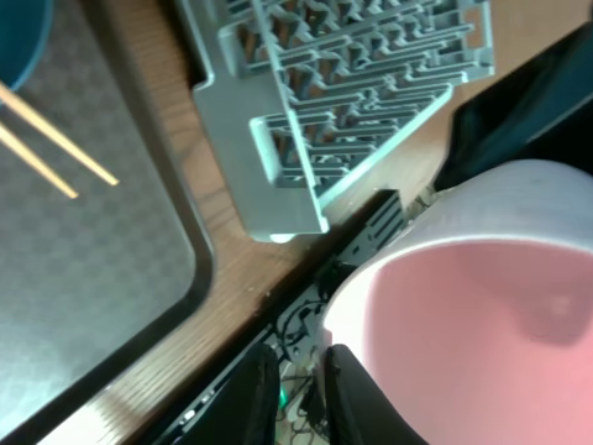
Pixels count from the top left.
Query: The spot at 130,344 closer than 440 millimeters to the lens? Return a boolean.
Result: True
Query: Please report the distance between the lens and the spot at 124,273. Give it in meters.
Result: 0.318 meters
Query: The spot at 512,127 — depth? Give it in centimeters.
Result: 13.6 centimeters
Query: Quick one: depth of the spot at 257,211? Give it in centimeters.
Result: 38.6 centimeters
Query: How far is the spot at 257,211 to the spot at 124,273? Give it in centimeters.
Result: 13.1 centimeters
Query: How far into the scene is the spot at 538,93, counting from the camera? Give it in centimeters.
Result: 13.5 centimeters
